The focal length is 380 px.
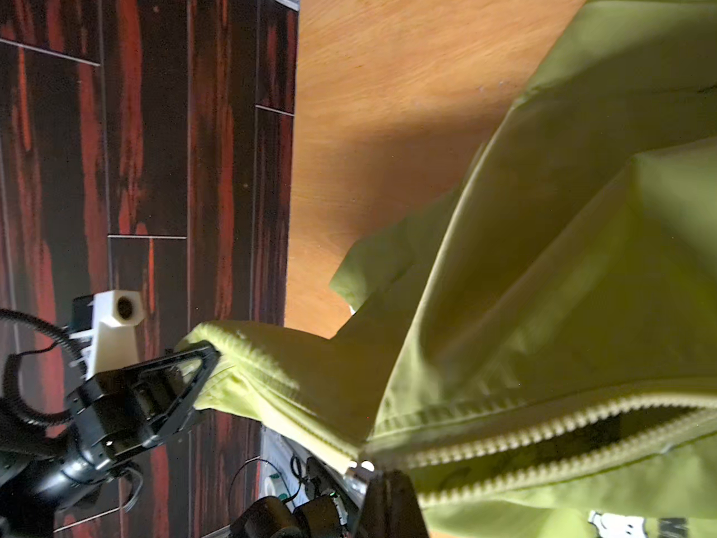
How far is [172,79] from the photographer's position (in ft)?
2.06

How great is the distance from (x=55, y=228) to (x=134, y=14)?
0.32m

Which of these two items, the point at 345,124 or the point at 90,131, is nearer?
the point at 345,124

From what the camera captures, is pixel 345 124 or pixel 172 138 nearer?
pixel 345 124

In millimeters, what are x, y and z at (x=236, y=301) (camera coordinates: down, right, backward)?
(61, -236, -753)

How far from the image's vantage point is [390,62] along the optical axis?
1.510ft

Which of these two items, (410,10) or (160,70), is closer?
(410,10)

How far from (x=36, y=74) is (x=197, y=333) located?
0.45 m

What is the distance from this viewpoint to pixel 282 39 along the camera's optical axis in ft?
2.35

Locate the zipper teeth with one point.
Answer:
[592,416]

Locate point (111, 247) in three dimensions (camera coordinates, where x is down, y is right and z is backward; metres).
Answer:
(-0.030, -0.385, -0.621)

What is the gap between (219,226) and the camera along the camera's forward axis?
27.98 inches

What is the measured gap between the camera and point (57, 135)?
1.844 ft

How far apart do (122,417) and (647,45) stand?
0.45 m

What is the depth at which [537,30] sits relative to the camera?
307 mm

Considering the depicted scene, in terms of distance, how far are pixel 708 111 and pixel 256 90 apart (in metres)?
0.67

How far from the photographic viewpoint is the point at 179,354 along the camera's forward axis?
33.8 cm

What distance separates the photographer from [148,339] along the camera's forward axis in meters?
0.68
